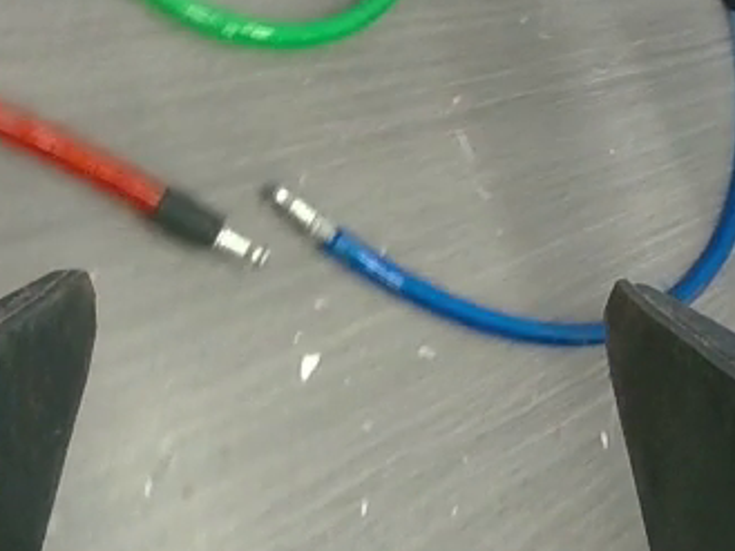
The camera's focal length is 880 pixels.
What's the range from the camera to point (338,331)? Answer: About 0.383 metres from the camera.
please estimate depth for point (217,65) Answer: I'd say 0.373 metres.
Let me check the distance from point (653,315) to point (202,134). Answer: The distance is about 0.266 metres.
